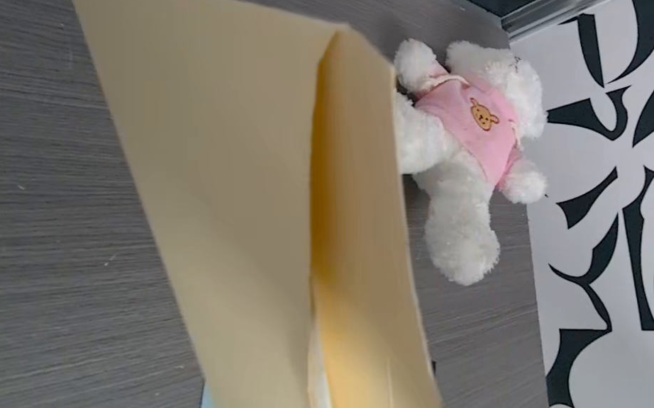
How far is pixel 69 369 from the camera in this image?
0.350 m

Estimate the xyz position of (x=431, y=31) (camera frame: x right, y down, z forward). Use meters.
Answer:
(0.142, -0.217, 0.619)

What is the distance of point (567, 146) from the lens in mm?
693

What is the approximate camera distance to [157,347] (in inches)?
14.90

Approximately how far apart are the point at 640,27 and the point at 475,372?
1.688 feet

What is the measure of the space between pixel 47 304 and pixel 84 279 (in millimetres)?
23

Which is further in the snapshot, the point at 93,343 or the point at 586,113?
the point at 586,113

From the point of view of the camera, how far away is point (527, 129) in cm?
55.3

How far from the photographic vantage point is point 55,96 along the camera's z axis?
14.54 inches

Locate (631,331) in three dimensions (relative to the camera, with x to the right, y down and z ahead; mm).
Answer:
(437, 175, 605)

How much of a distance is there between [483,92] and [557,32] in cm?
30.1

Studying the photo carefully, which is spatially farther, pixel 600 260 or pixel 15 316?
pixel 600 260

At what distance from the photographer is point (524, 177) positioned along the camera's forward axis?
1.665ft

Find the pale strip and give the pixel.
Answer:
(324, 404)

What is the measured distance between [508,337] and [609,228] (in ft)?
0.723

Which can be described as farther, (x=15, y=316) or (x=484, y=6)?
(x=484, y=6)

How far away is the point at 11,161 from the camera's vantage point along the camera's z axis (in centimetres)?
35.1

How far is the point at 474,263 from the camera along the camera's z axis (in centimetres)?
42.2
